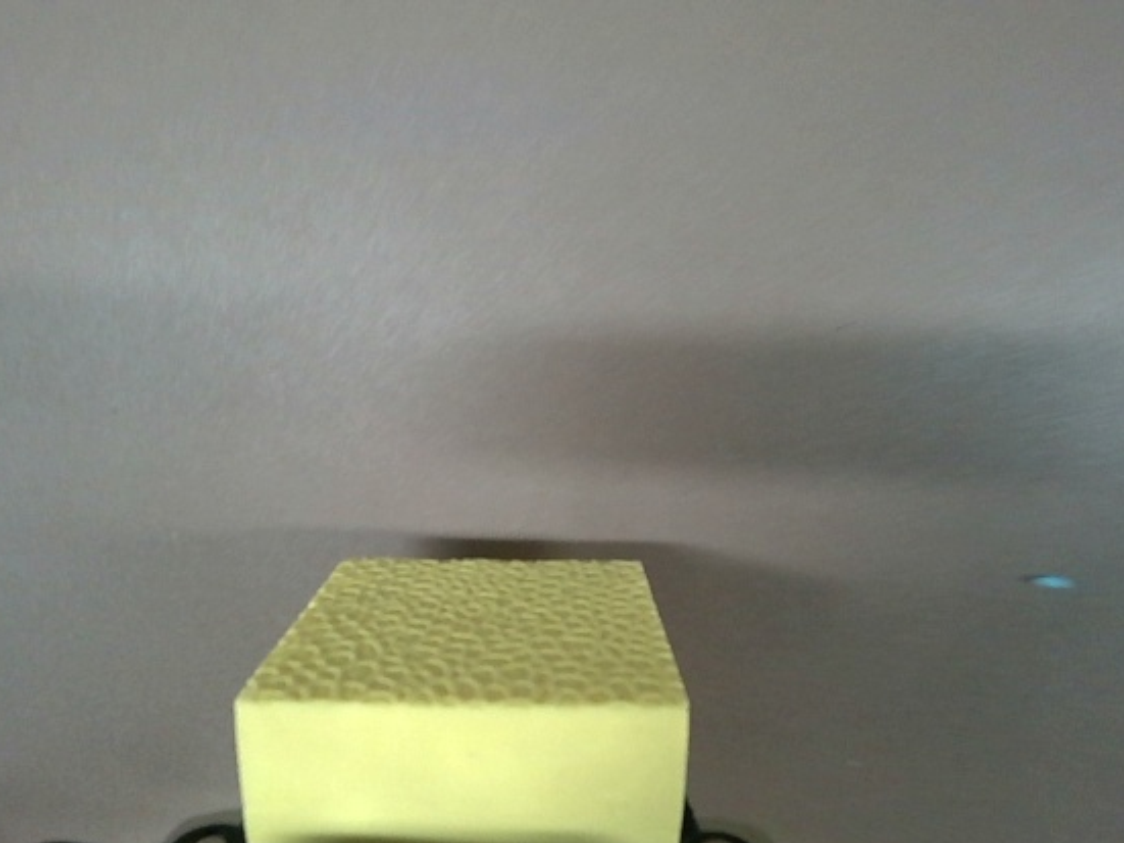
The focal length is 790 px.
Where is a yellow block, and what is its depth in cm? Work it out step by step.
Position in the image: (443, 703)
Edge pixels: (235, 706), (688, 709)
Apparent size = √((688 - 235)² + (709 - 706)²) = 453 px
True size ≈ 6.0 cm
Depth = focal length · true size / apparent size = 790 · 6.0 / 453 = 10.5 cm
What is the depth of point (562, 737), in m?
0.104
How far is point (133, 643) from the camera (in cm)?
20.1
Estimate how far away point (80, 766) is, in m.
0.210
